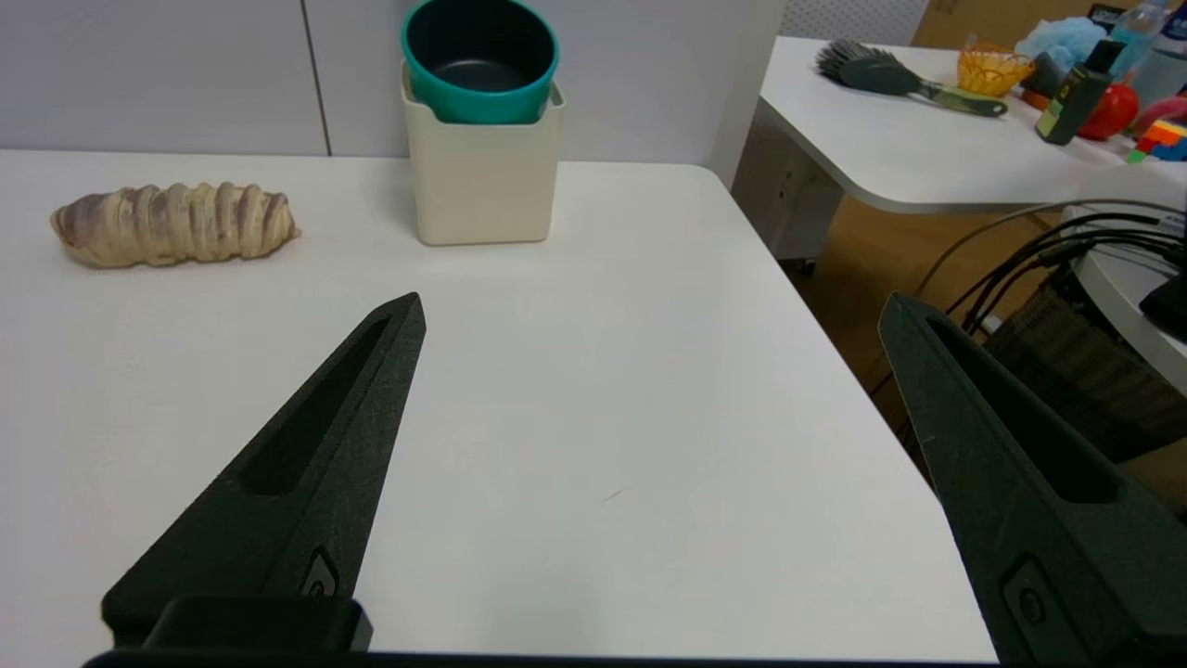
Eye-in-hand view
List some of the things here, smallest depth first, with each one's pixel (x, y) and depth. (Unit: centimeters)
1. beige ridged croissant: [151, 224]; 42.6 cm
2. white plastic container: [476, 184]; 47.4 cm
3. teal cup: [469, 61]; 49.8 cm
4. dark green bottle: [1076, 98]; 88.0 cm
5. red tomato: [1119, 105]; 92.3 cm
6. green brush: [851, 64]; 95.2 cm
7. orange basket: [990, 70]; 99.1 cm
8. light blue cloth: [1068, 42]; 101.9 cm

